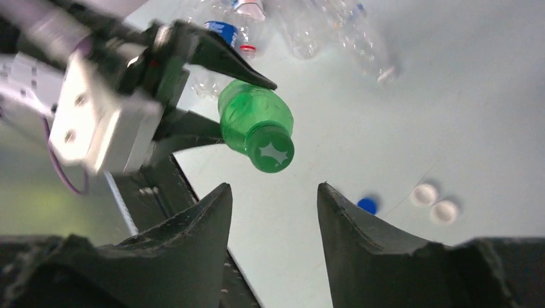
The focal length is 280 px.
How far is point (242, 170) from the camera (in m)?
0.48
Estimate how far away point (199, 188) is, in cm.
48.7
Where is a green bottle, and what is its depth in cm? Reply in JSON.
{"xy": [256, 118], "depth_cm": 20.1}
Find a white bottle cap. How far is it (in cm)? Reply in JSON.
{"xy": [425, 194], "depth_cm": 40.6}
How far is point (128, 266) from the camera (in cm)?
4.8
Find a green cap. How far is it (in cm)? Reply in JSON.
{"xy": [269, 144], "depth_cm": 17.7}
